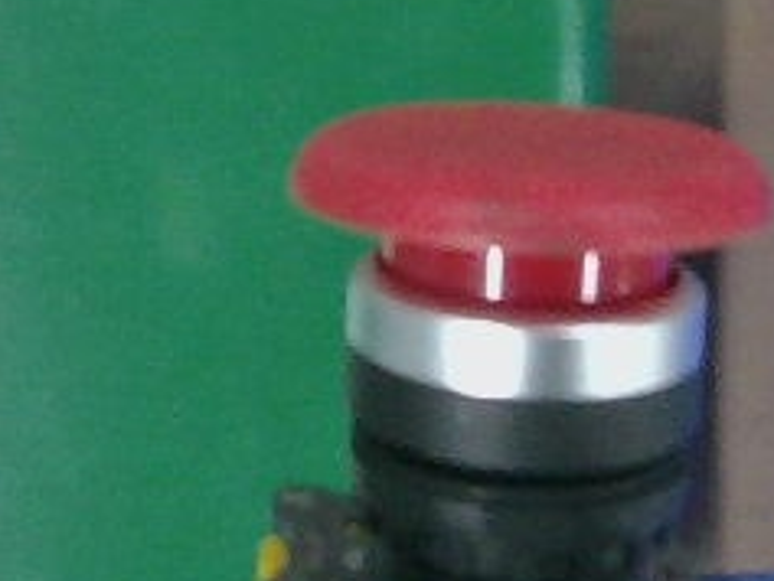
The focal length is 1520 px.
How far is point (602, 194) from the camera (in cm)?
12.4
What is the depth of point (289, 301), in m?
0.272
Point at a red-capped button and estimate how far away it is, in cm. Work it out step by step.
Pixel: (498, 204)
Opposite edges: (294, 189), (767, 223)
Size in pixels = sqrt((767 - 294)**2 + (223 - 189)**2) = 474 px
Physical size ~ 4.1 cm
Distance = focal length * physical size / size in pixels = 1520 * 4.1 / 474 = 13.1 cm
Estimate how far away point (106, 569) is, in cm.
27.7
